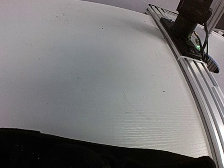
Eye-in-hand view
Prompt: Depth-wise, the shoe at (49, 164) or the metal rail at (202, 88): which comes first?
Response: shoe

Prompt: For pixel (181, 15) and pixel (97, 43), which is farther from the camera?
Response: pixel (181, 15)

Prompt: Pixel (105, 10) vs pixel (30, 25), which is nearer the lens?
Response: pixel (30, 25)

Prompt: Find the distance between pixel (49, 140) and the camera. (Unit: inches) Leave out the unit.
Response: 4.9

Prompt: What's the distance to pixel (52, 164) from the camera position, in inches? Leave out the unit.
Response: 4.2

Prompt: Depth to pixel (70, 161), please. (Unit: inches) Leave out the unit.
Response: 4.4

